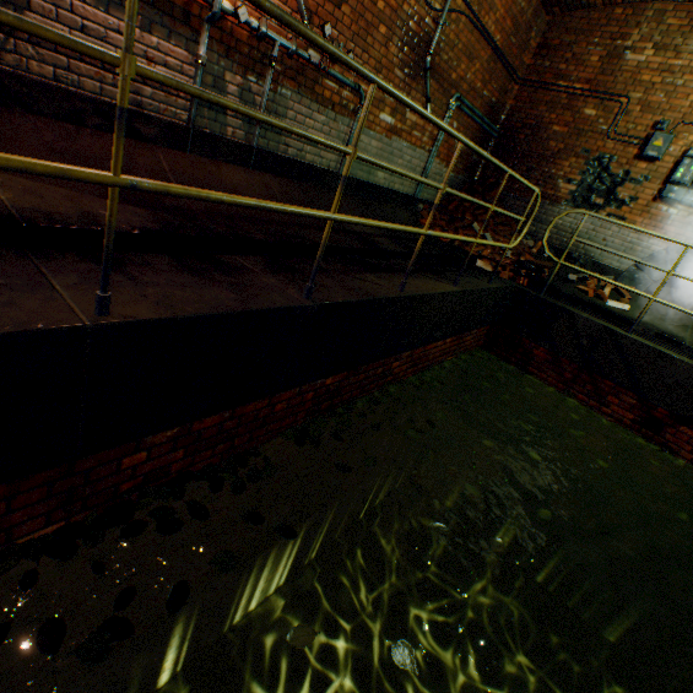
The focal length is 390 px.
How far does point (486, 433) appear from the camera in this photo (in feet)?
23.0

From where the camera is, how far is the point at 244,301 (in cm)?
220

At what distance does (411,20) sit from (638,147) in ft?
15.6

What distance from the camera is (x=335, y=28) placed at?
416 centimetres

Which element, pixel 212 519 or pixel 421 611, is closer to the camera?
pixel 212 519

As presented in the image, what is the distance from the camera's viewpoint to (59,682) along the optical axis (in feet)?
8.90

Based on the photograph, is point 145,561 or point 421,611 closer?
point 145,561

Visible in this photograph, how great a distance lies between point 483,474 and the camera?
715cm

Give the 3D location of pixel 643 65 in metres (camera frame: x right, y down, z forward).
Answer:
(5.05, -4.81, 6.64)

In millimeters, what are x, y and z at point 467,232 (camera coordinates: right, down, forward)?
(2341, -2242, 7608)

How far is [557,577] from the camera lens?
6.67m

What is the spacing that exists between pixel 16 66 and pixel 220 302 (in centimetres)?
235

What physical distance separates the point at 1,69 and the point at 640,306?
28.1 ft

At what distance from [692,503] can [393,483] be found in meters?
4.20

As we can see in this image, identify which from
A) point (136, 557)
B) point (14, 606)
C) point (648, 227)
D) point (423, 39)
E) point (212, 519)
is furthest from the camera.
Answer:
point (648, 227)

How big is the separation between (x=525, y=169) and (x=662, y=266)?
121 inches

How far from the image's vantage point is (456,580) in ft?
22.7

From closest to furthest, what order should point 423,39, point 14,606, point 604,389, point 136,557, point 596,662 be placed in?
point 14,606 → point 136,557 → point 423,39 → point 604,389 → point 596,662

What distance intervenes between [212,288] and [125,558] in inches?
72.8

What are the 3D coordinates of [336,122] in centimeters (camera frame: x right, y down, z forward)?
(-14, -287, 486)

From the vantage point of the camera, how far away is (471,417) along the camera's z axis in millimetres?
7116

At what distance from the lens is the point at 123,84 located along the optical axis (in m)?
1.23
